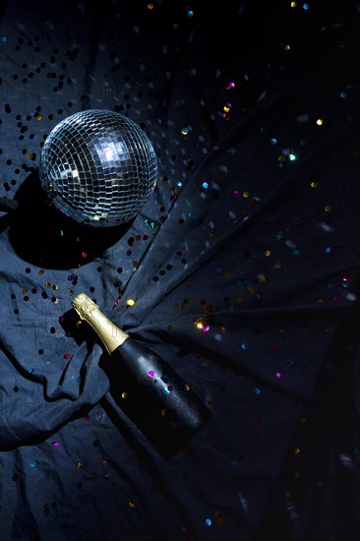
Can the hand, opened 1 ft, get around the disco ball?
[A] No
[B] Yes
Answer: B
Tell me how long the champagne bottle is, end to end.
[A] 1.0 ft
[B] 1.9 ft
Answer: A
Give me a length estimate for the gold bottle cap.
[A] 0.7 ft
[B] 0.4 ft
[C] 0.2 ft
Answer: B
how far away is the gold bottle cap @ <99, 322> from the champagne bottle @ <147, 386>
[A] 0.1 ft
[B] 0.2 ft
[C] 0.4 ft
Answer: C
